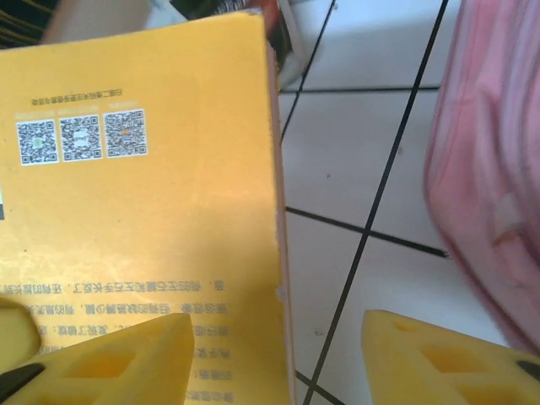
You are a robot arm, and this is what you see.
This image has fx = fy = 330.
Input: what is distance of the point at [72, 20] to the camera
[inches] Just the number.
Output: 21.0
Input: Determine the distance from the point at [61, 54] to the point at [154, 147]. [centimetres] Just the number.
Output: 4.1
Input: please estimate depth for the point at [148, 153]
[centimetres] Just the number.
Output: 9.9
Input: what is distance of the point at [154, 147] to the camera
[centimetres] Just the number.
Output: 9.8
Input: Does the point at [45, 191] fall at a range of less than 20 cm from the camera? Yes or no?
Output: yes
